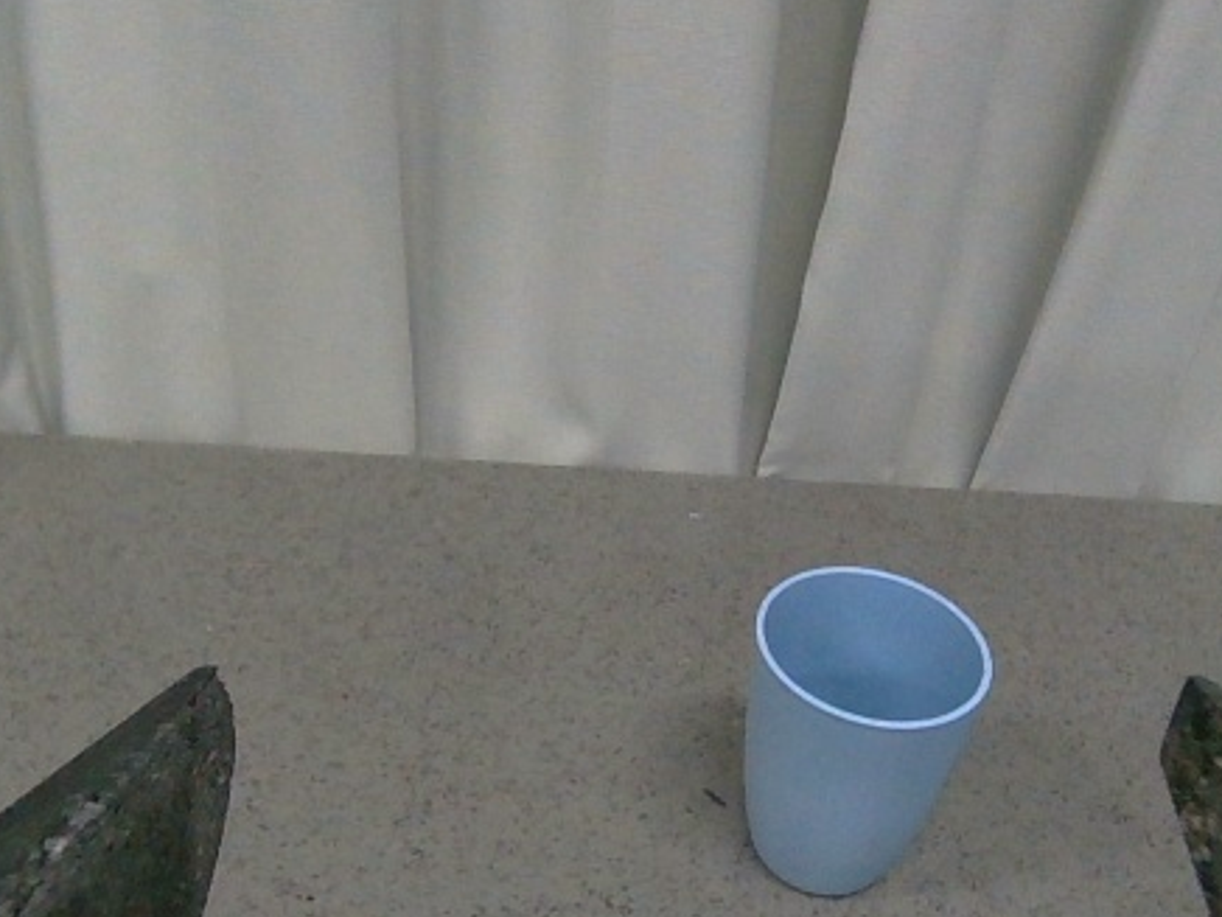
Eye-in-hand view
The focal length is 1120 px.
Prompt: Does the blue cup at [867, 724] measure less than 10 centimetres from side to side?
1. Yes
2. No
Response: 1.

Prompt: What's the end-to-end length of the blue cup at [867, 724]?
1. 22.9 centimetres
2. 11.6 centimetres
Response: 2.

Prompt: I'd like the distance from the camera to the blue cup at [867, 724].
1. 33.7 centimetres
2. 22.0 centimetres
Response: 1.

